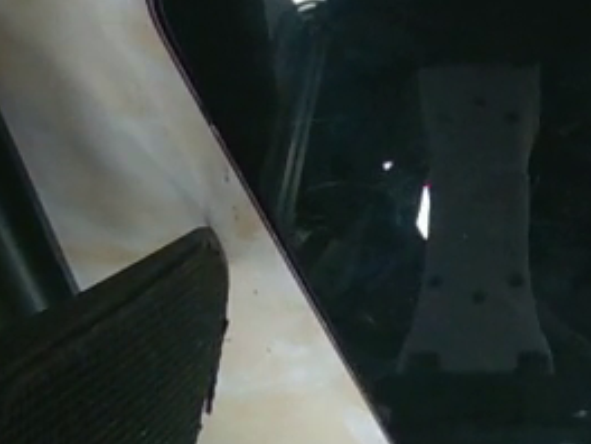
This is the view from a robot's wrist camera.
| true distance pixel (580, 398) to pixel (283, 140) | 0.07 m |
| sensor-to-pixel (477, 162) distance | 0.13 m |
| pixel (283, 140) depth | 0.13 m |
